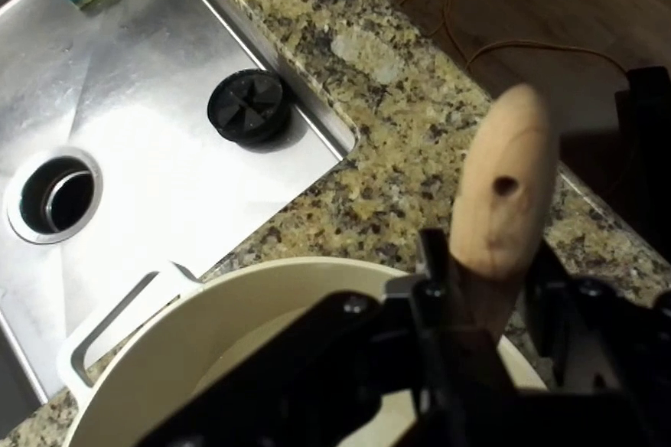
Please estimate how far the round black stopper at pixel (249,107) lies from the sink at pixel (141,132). Just about 0.141 m.
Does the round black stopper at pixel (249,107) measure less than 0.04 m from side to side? no
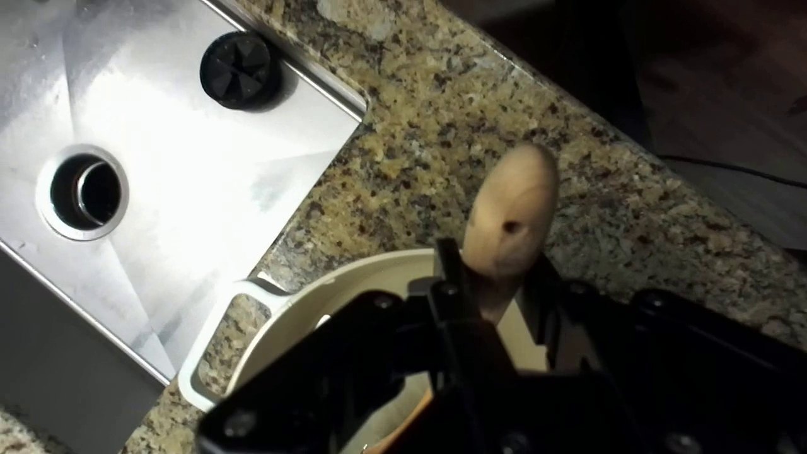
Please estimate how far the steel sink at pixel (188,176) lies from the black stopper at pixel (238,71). Just about 0.136 m.
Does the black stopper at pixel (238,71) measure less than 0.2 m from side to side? yes
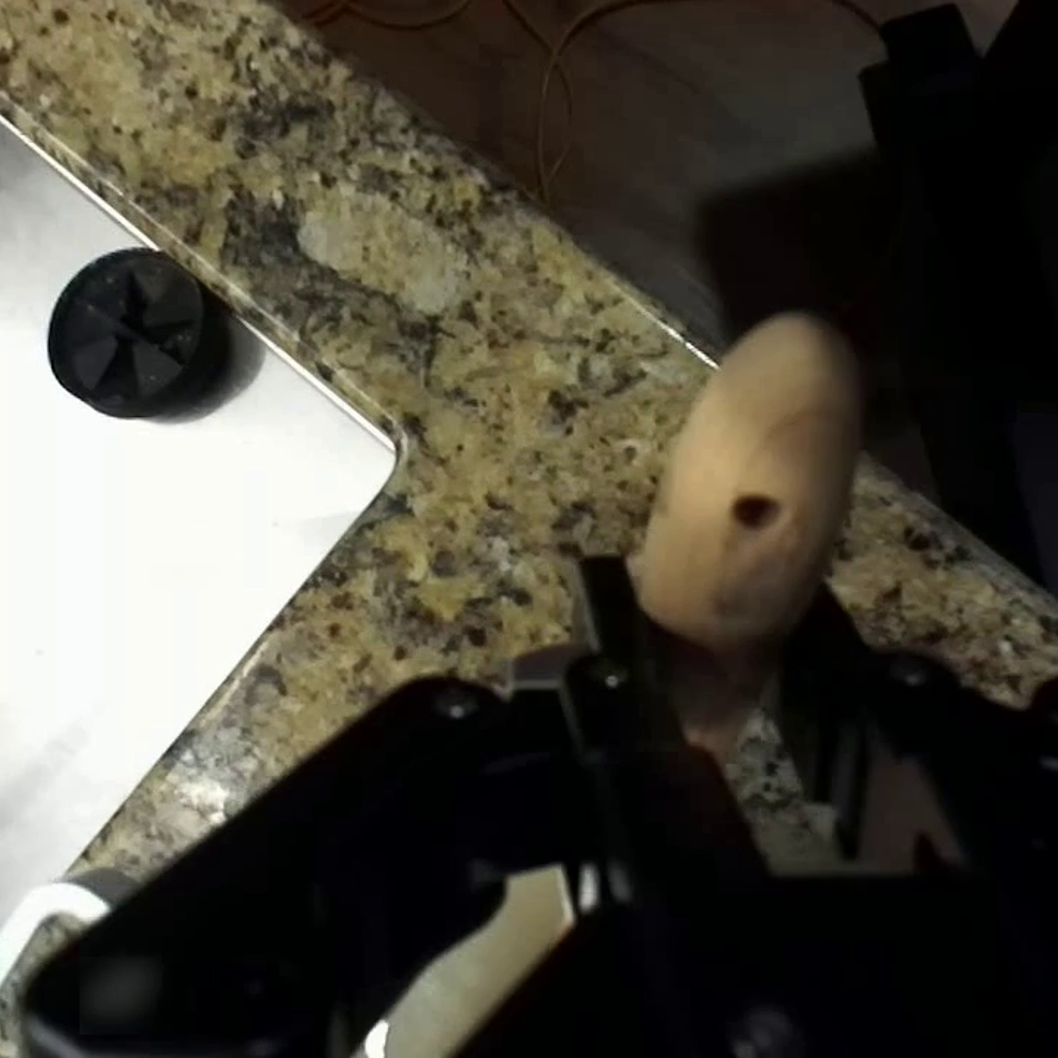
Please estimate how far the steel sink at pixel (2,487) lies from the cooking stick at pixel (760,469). Just about 0.513 m.
